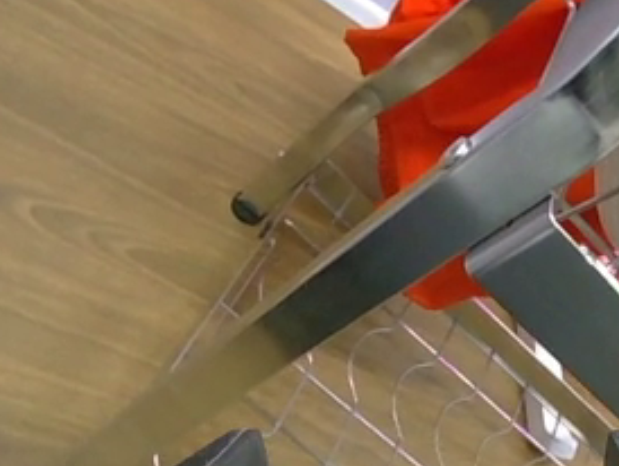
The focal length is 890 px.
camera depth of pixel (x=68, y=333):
0.53 m
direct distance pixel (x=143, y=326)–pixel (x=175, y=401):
0.24 m
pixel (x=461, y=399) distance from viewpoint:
0.66 m
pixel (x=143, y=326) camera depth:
0.55 m
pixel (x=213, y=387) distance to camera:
0.30 m
